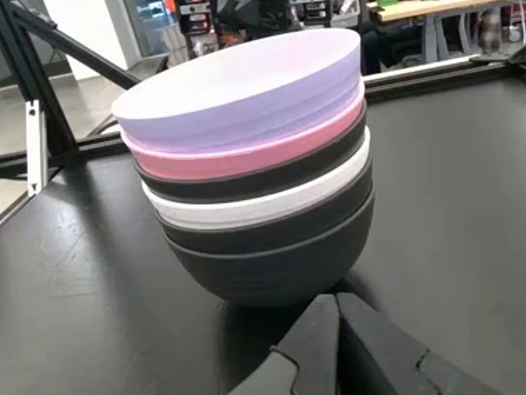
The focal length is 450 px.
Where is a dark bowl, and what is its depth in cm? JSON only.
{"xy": [278, 276], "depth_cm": 26.5}
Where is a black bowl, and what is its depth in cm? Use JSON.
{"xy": [263, 182], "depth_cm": 23.7}
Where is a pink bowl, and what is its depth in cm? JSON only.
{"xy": [213, 165], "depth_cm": 23.0}
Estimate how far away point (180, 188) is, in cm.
24.5
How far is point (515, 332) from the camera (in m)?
0.27
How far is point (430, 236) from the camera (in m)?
0.38
